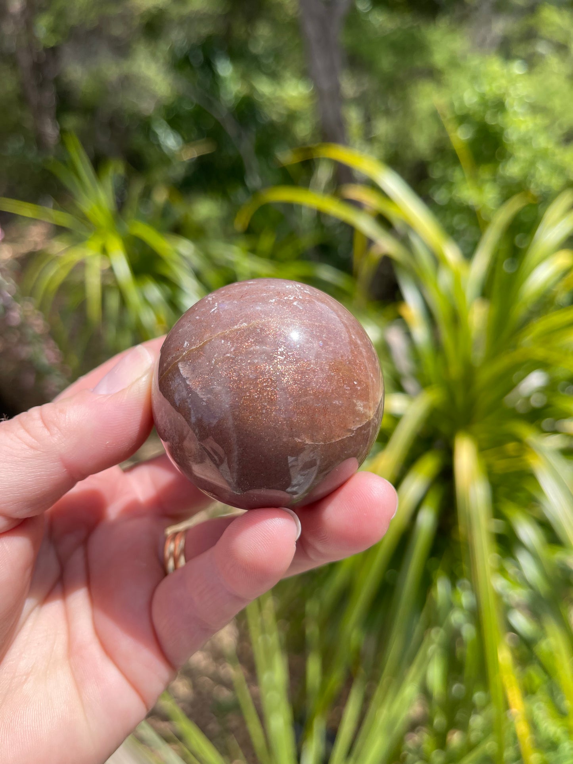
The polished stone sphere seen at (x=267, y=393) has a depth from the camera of 15.3 centimetres.
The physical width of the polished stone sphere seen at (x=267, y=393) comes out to 5.3 centimetres.
